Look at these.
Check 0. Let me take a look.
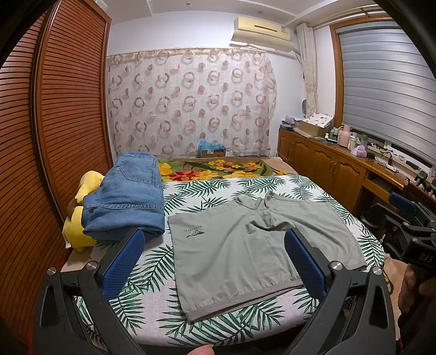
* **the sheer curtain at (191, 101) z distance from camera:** 2.037 m
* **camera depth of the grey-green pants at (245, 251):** 0.311 m
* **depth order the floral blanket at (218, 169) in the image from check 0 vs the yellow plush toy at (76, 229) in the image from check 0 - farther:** the floral blanket
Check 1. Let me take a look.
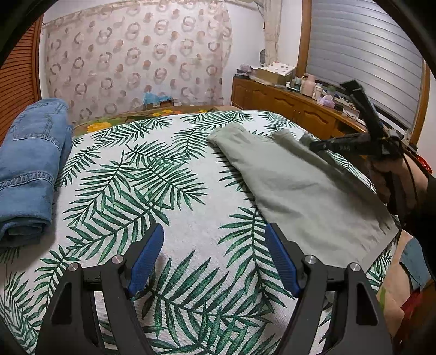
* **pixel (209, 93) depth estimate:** 2.025 m
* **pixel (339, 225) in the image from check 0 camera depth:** 0.353 m
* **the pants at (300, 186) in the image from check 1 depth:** 0.203 m
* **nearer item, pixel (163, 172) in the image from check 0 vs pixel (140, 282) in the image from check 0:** pixel (140, 282) in the image from check 0
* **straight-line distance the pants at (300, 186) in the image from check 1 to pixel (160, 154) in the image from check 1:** 0.210 m
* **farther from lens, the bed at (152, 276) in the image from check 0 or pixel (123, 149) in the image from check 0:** pixel (123, 149) in the image from check 0
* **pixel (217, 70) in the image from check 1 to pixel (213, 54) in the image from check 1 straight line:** 0.233 m
